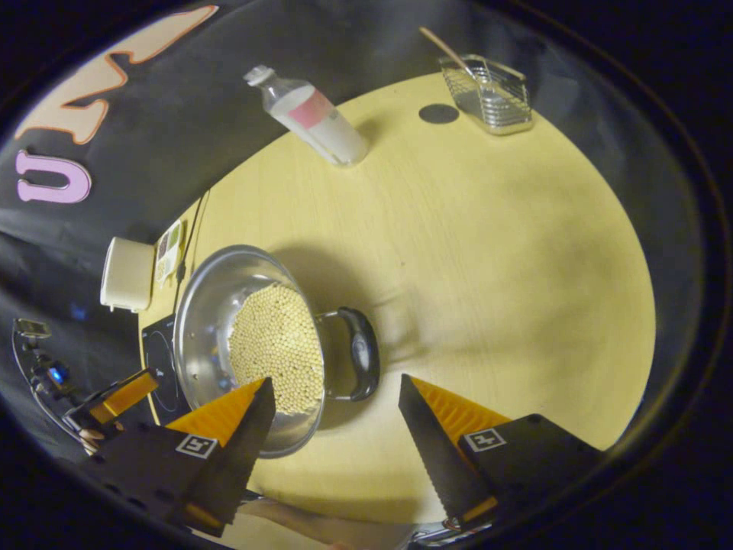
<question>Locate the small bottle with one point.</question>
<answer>(310, 114)</answer>
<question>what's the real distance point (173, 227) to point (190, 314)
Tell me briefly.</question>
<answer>roughly 0.400 m</answer>
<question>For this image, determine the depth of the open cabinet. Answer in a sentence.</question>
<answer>This photo doesn't show any open cabinet.</answer>
